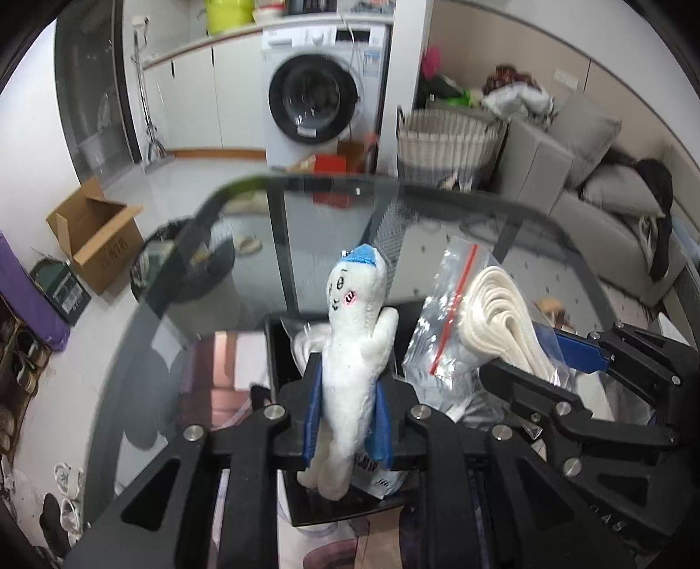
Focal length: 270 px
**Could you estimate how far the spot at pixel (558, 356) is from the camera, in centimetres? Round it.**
About 11 cm.

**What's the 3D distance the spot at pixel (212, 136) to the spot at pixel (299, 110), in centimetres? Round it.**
Just about 74 cm.

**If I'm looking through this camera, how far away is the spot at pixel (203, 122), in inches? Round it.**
The spot at pixel (203, 122) sits about 52 in away.

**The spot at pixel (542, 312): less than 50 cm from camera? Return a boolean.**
True

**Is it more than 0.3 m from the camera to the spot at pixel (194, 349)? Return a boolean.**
False

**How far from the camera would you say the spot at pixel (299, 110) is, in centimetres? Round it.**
Close to 110 cm.

